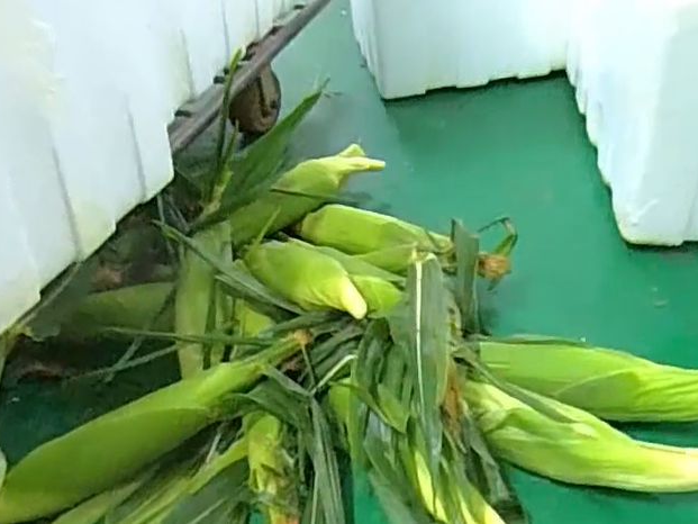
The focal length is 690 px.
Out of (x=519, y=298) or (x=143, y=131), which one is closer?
(x=143, y=131)

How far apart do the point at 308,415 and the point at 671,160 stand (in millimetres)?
490

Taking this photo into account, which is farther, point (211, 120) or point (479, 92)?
point (479, 92)

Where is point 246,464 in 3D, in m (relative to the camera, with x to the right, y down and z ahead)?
(-0.091, 0.181, 0.614)

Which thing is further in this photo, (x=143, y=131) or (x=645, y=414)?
(x=143, y=131)

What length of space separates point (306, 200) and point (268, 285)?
0.179m

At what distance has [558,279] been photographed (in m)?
0.875

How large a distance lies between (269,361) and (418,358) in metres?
0.142

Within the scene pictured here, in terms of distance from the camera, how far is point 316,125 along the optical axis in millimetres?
1264

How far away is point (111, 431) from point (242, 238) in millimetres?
298

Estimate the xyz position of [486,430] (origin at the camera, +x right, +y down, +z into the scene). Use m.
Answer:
(0.115, 0.141, 0.580)

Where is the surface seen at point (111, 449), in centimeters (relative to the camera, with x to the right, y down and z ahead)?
(-21.0, 16.6, 61.0)

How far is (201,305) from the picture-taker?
720 millimetres

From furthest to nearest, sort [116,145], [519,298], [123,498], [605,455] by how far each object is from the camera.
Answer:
[519,298] > [116,145] > [123,498] > [605,455]

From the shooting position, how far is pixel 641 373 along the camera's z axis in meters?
0.594

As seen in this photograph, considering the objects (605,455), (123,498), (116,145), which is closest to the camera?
(605,455)

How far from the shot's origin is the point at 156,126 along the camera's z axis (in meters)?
0.740

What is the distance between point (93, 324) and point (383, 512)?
0.382 m

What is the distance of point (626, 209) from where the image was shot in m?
0.820

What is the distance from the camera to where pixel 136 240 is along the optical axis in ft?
2.854

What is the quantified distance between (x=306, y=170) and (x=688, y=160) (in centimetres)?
45.5

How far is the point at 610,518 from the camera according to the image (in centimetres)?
54.9

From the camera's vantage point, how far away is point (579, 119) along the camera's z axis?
1.075 meters
